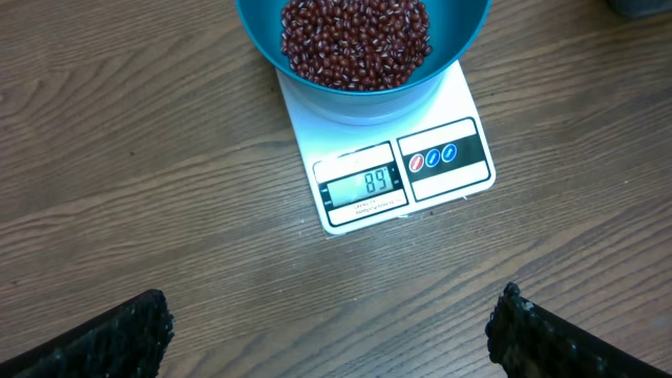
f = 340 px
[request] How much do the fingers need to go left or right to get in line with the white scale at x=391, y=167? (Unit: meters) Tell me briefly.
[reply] Best guess: 0.044 m right.
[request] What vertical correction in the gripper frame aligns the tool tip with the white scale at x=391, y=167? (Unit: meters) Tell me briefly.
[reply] Shift 0.036 m down.
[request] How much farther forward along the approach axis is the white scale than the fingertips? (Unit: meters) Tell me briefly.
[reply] 0.191 m along the approach axis.
